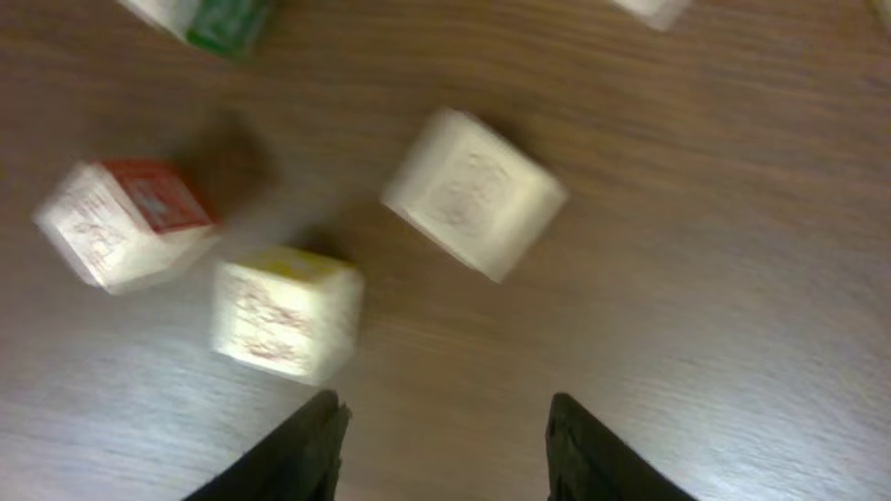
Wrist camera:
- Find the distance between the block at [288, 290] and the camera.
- 13.5 cm
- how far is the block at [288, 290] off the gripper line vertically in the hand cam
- Up by 0.4 cm
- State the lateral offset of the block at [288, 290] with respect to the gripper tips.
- Left by 4.6 cm
